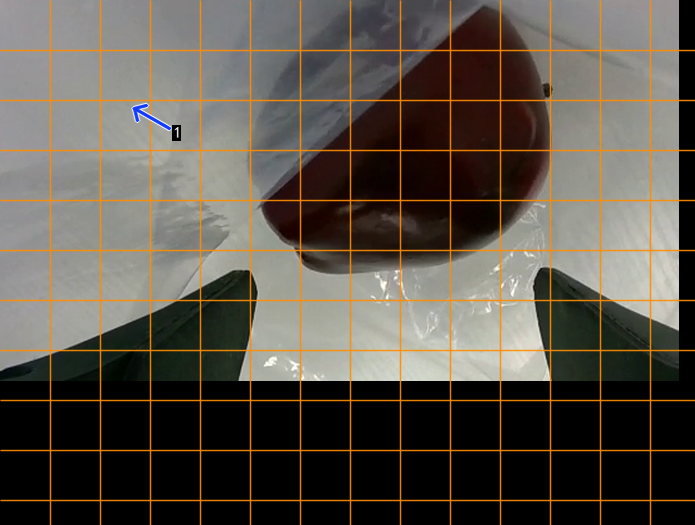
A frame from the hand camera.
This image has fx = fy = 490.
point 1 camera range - 18 centimeters
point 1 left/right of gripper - left
